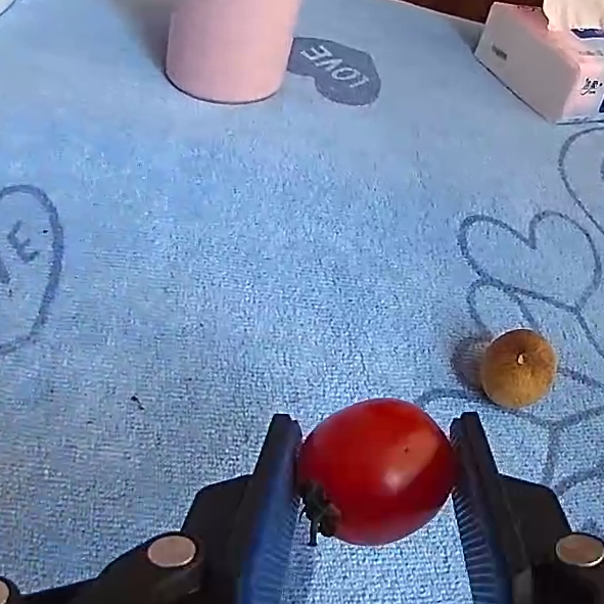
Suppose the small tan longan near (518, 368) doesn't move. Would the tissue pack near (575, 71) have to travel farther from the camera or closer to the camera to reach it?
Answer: closer
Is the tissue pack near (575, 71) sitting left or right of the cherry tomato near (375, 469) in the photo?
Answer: right
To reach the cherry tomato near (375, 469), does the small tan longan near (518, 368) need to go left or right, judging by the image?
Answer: left
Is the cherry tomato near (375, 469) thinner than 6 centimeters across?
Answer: yes
